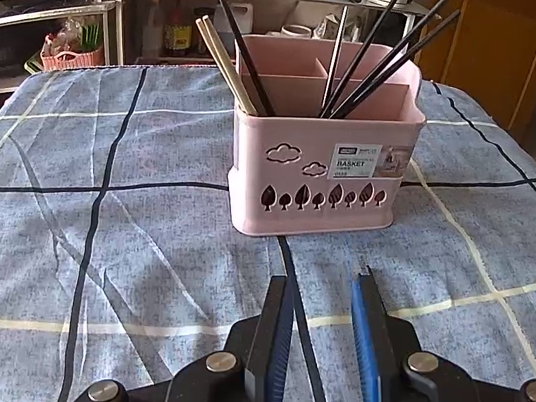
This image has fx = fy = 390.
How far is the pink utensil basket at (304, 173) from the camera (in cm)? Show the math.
True size ≈ 14.3 cm
Opposite edges: (234, 132), (413, 149)
Size in pixels = √((413 − 234)² + (149 − 132)²) = 180 px
Distance = focal length × true size / size in pixels = 390 × 14.3 / 180 = 31.0 cm
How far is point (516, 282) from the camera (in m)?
0.322
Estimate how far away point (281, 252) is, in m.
0.310
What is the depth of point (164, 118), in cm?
44.5
